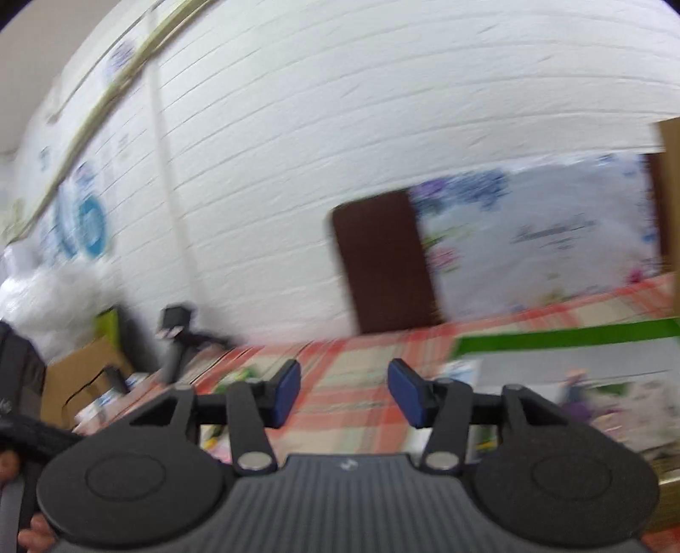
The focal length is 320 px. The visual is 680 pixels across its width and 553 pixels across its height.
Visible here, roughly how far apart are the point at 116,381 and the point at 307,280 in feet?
1.467

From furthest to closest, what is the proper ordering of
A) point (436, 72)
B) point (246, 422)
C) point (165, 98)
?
1. point (165, 98)
2. point (436, 72)
3. point (246, 422)

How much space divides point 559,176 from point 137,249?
1005mm

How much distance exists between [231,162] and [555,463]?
2.249 feet

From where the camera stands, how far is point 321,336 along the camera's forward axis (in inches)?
25.70

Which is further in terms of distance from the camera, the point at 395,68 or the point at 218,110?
the point at 218,110

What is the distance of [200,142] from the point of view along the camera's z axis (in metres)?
0.593

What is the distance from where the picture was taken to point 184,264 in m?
0.704

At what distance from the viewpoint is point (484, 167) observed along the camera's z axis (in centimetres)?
46.7

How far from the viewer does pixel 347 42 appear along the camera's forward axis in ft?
1.479

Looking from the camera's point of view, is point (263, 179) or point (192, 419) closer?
point (192, 419)

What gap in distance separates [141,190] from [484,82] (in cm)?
83.0

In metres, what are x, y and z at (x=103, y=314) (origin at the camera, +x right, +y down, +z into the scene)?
(-0.760, 0.060, 0.763)

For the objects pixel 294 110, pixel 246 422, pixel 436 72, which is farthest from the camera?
pixel 294 110

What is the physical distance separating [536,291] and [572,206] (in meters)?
0.163

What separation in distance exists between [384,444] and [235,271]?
1.640 feet

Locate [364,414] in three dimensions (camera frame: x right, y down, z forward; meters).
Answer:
(0.020, 0.151, 0.381)

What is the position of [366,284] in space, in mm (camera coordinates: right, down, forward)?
(33, -19, 572)

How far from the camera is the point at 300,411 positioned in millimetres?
424

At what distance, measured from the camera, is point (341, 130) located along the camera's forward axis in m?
0.513

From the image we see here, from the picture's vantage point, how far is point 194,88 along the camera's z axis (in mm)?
554

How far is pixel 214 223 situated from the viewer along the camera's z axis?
645 millimetres
